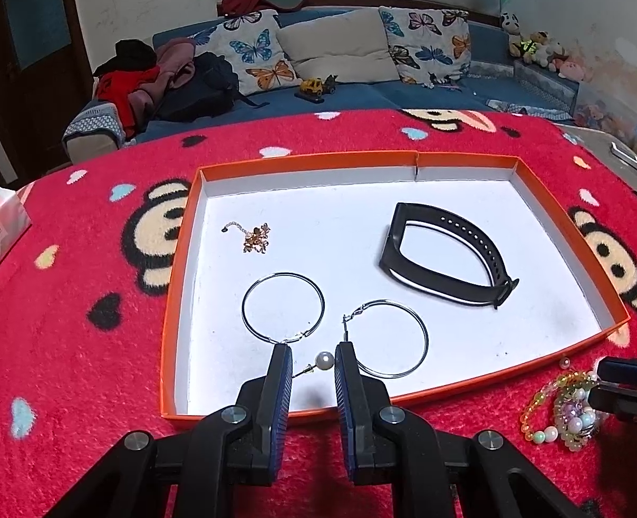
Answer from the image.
please estimate depth for pixel (93, 50)
A: 536.5cm
B: 199.7cm
C: 121.8cm
D: 327.3cm
C
Assess if pixel (169, 475) is at a larger distance from the camera than pixel (456, 375).
A: No
B: Yes
A
Range to pixel (292, 265)?
A: 21.3cm
B: 33.7cm
C: 53.5cm
A
Distance of pixel (292, 265) relative to pixel (456, 375)?
A: 12.4cm
B: 8.6cm
A
Could you check if pixel (544, 141) is closer to the camera than 30cm?
A: No
B: Yes
A
